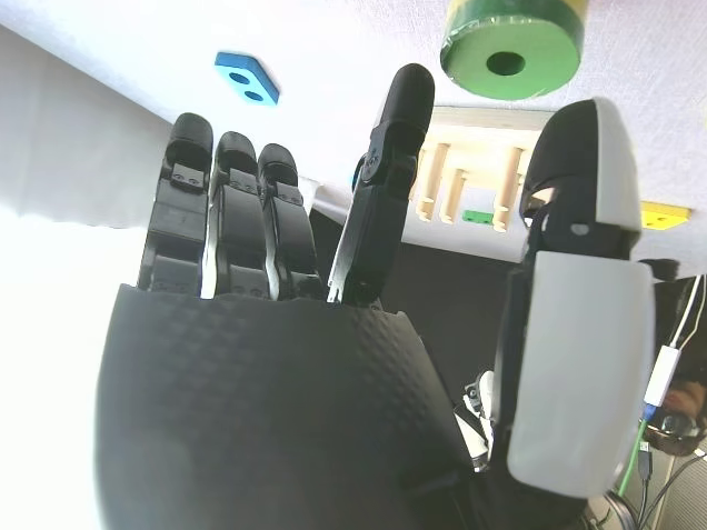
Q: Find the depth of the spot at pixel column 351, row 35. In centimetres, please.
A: around 18.8 cm
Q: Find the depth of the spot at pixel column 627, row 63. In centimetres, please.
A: around 16.1 cm
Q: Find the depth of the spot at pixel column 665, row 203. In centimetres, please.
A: around 29.3 cm
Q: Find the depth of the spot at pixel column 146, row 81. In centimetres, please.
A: around 30.3 cm
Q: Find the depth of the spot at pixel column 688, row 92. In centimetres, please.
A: around 16.7 cm
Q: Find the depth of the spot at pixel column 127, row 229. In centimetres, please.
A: around 41.8 cm
